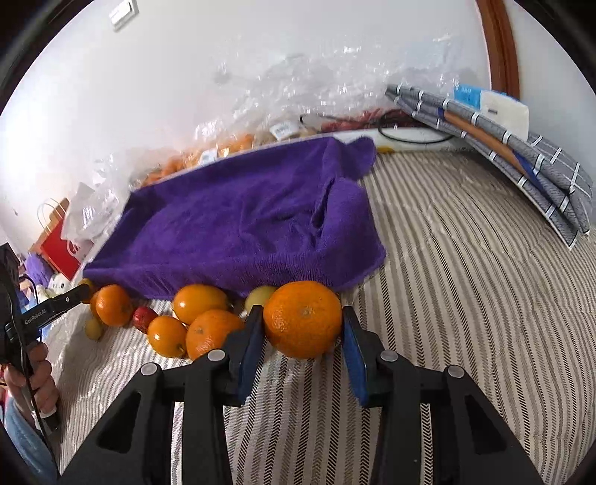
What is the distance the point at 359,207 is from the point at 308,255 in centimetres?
5.4

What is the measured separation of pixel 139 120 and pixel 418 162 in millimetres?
622

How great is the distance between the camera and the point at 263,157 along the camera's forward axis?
0.29 m

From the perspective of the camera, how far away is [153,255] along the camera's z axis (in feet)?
0.78

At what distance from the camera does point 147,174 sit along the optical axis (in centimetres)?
37.8

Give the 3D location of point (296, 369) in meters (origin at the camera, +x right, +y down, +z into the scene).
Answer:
(-0.003, 0.067, 0.121)

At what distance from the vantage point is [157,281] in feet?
0.55

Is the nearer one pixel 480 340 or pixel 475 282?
pixel 480 340

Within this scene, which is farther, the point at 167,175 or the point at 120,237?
the point at 167,175

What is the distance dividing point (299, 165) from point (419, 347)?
0.23 m

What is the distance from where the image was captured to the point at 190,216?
27.3cm

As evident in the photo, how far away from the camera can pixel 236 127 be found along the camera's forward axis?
15.02 inches

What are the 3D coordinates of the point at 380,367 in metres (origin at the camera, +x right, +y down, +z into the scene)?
(0.027, 0.040, 0.071)

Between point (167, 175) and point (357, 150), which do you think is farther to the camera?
point (167, 175)

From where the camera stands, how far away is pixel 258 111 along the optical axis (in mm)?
369

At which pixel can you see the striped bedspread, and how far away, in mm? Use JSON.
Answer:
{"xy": [466, 280], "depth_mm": 129}

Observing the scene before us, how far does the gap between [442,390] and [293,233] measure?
0.517 ft

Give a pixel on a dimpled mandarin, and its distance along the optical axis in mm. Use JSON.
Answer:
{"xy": [303, 319], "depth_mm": 98}

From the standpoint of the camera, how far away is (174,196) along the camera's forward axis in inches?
13.26
